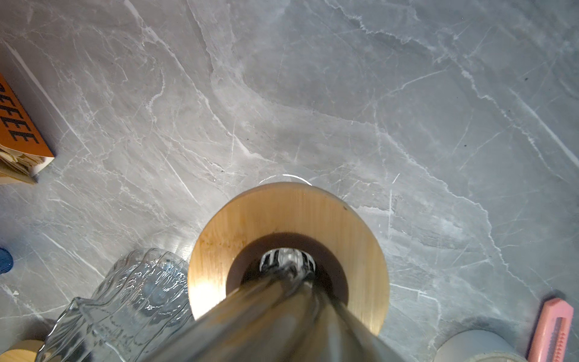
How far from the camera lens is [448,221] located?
0.703 feet

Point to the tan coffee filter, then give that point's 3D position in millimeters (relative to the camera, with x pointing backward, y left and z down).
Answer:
(282,320), at (-67, 0, 45)

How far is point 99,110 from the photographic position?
21.6 centimetres

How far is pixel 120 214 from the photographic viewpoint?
9.12 inches

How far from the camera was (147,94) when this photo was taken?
211 mm

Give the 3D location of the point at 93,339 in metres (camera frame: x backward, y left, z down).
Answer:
(-0.141, 0.131, 0.107)

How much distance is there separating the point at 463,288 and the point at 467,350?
58mm

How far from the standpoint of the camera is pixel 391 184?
0.21 m

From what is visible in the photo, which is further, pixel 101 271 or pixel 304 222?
pixel 101 271

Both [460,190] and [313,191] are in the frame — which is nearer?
[313,191]

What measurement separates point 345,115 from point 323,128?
0.082 feet

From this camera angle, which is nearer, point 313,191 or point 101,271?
point 313,191

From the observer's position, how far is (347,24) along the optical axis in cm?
19.2

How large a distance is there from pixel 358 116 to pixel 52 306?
16.70 inches

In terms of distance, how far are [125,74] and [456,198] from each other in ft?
1.19

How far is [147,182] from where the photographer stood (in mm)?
224

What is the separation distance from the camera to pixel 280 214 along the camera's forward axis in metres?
0.10

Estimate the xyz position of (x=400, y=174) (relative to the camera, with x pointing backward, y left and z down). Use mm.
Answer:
(-209, -122, -1)
